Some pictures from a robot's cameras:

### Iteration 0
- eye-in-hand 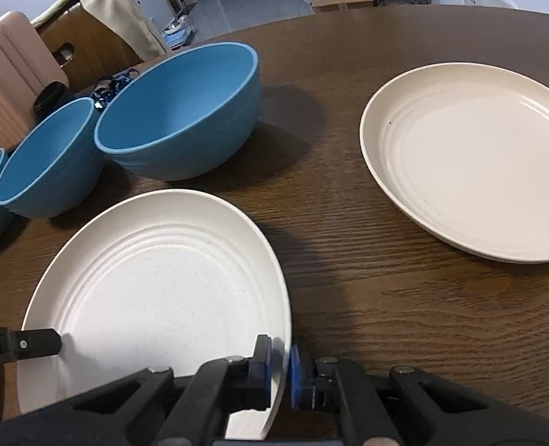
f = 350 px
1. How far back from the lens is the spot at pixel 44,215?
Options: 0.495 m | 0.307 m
0.307 m
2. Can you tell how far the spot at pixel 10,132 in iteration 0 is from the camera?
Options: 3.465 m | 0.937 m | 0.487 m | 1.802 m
0.487 m
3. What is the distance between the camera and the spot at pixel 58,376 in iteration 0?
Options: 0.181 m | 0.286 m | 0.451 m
0.181 m

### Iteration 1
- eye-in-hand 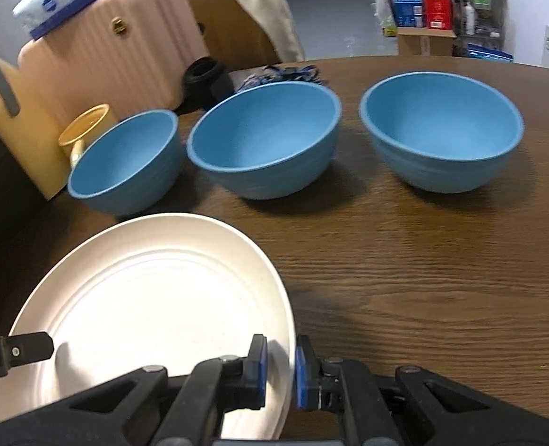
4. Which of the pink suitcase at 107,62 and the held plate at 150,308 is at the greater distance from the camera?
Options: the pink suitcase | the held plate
the pink suitcase
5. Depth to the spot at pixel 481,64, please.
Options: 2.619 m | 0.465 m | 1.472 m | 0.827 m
0.465 m

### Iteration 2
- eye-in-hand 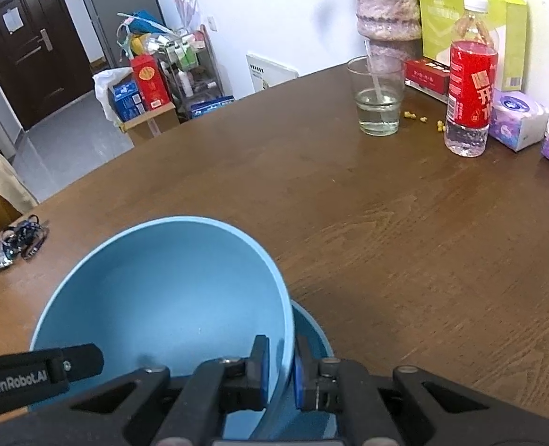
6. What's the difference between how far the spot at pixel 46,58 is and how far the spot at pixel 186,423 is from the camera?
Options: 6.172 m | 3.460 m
3.460 m
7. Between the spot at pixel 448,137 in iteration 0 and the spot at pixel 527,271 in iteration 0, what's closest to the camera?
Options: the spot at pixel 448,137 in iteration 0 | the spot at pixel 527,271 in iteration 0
the spot at pixel 527,271 in iteration 0
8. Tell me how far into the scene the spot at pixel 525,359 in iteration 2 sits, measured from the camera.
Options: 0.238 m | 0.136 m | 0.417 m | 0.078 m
0.238 m
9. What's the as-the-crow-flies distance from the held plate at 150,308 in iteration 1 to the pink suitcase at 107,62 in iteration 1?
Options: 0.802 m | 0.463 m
0.463 m
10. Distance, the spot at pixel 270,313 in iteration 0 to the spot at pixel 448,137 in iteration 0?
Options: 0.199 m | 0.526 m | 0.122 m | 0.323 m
0.199 m
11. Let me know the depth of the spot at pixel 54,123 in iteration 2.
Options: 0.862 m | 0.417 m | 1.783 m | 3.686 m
3.686 m
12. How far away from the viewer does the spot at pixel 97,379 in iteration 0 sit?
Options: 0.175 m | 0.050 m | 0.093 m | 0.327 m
0.175 m
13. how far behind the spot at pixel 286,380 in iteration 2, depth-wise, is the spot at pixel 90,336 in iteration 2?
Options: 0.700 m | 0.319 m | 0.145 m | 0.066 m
0.066 m
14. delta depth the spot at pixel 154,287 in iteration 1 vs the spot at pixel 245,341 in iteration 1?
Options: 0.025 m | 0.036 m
0.036 m
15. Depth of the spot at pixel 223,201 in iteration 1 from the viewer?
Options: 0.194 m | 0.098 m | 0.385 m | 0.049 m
0.385 m
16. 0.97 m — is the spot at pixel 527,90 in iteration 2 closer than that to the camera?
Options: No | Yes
Yes
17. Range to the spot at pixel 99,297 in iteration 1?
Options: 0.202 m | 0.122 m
0.202 m
